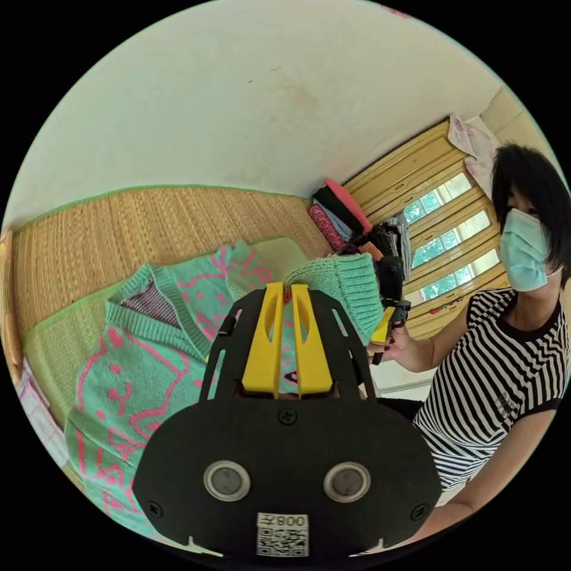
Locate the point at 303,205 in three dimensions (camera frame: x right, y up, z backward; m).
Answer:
(0.102, 0.619, -1.127)

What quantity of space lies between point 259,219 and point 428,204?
1.443 metres

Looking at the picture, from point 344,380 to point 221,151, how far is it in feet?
2.173

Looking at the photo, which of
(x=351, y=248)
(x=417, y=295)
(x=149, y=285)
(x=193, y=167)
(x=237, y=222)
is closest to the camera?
(x=149, y=285)

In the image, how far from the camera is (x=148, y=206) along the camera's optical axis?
34.1 cm

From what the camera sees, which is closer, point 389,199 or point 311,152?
point 311,152

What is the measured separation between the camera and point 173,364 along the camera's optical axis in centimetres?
27.3

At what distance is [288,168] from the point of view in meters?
0.722

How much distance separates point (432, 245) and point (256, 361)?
1.782 m

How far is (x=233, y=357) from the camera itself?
0.072 meters

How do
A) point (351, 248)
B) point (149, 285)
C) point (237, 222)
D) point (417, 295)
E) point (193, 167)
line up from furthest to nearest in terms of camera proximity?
1. point (417, 295)
2. point (351, 248)
3. point (237, 222)
4. point (193, 167)
5. point (149, 285)

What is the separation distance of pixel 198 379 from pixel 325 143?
3.507ft

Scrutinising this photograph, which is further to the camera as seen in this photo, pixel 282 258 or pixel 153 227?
pixel 282 258

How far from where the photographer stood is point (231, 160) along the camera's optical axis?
0.484 metres

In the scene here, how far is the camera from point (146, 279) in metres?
0.286

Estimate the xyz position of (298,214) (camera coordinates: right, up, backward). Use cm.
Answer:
(5.9, 48.6, -100.6)

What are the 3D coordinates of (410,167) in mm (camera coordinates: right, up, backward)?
(1017, 1032, -946)

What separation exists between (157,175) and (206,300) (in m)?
0.423

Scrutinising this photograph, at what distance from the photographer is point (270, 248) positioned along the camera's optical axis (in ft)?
2.170

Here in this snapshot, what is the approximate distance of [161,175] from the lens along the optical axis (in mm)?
353

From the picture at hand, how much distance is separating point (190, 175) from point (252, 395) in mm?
658

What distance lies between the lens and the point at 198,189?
49.7cm
